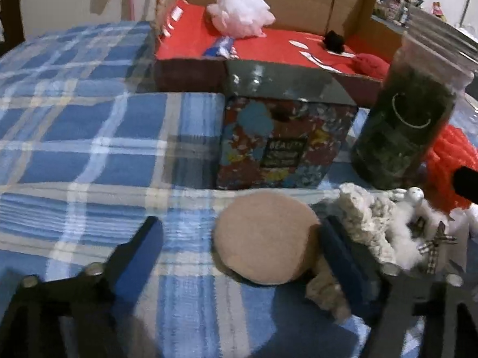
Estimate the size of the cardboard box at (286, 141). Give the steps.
Physical size ≈ 7.1 cm
Endpoints: (284, 187), (292, 65)
Size in pixels = √((292 − 284)² + (187 − 65)²) = 122 px
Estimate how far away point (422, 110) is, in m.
0.120
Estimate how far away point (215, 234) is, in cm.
11.6
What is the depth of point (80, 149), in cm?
14.8
